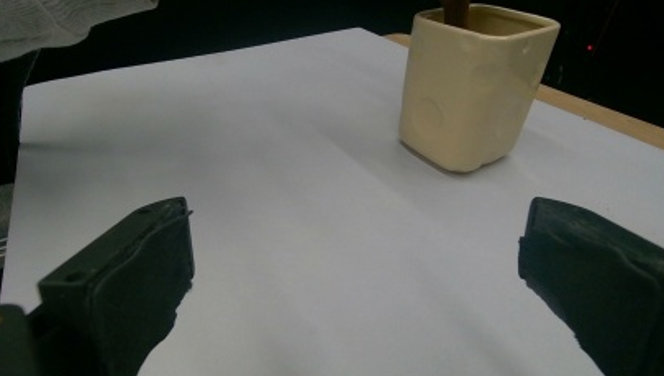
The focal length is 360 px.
Which one is deeper in the image, the surface at 172,255 or the surface at 292,206? Answer: surface at 292,206
Work out how far the surface at 189,163 is from the surface at 245,163. [mm] Just the number. Answer: 48
How far from the camera would you say the surface at 245,163 is? [mm] Just the number. Answer: 305
Camera distance of the surface at 563,194? [mm] Just the number. Answer: 278
Tell me how far into the scene the surface at 189,163 sits, measured from the camera. [mm] Just the number. Answer: 305
If I'm looking through this camera, how far away is the surface at 625,199? [mm] Just the number. Answer: 274
From the camera, how far is the surface at 356,191? [mm] Just the number. Answer: 278
Give an estimate of the distance between the surface at 563,194 and the surface at 625,199. [mm] Just the number. Answer: 45
